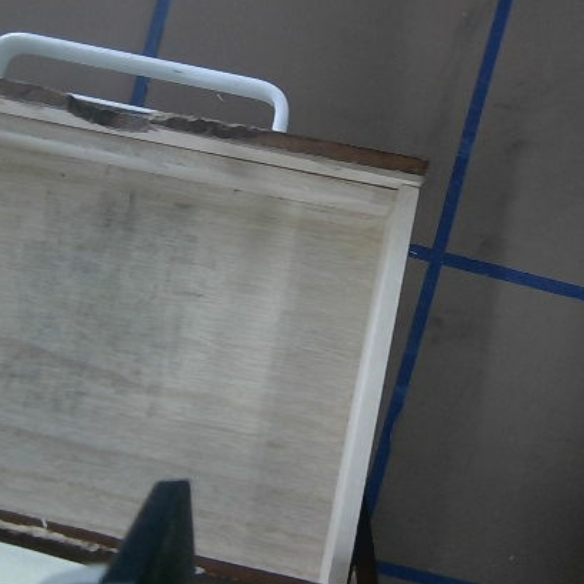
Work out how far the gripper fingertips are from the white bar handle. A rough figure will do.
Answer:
approx 0.31 m
